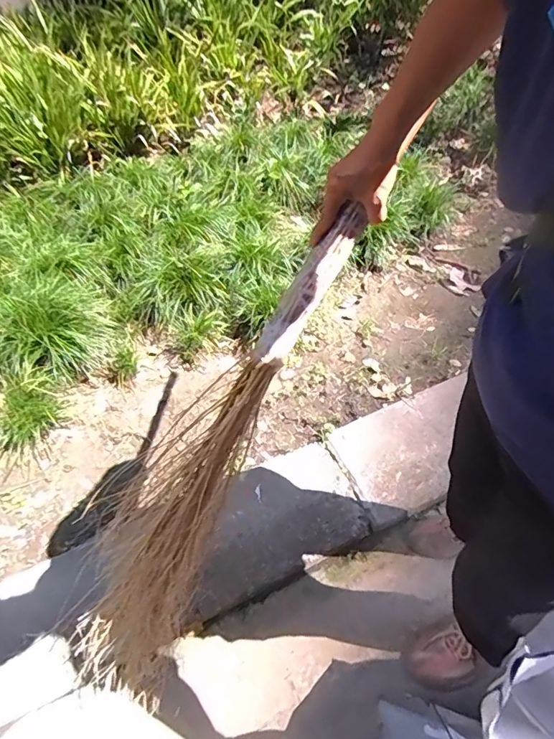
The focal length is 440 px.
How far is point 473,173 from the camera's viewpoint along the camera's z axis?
7.359 feet

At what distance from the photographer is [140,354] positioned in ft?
5.916

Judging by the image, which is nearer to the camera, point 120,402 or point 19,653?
point 19,653

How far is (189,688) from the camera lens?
3.379 feet

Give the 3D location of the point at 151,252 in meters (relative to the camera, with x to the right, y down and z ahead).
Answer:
(-0.556, -0.515, 1.940)

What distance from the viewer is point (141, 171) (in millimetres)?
2525

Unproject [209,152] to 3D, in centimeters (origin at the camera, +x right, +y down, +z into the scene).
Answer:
(-39.0, -126.2, 255.6)

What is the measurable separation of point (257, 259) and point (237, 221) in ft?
1.235

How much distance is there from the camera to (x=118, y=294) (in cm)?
189.3

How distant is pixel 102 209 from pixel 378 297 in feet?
4.719

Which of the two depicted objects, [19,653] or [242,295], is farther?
[242,295]

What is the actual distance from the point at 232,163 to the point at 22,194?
1107mm

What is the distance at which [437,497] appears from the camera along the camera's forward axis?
1.282 m

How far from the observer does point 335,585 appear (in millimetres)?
1170

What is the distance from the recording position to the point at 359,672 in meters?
1.027

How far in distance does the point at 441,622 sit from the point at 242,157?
7.762ft

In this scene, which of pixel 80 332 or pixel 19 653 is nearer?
pixel 19 653

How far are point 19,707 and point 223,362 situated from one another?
1.132 m

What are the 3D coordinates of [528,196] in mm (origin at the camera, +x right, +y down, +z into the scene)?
(176, -121, 308)

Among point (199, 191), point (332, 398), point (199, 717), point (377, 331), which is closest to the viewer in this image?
point (199, 717)

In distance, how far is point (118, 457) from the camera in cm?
148.6

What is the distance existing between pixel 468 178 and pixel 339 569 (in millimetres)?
2012

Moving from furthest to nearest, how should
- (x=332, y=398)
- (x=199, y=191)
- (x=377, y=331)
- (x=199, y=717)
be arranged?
1. (x=199, y=191)
2. (x=377, y=331)
3. (x=332, y=398)
4. (x=199, y=717)
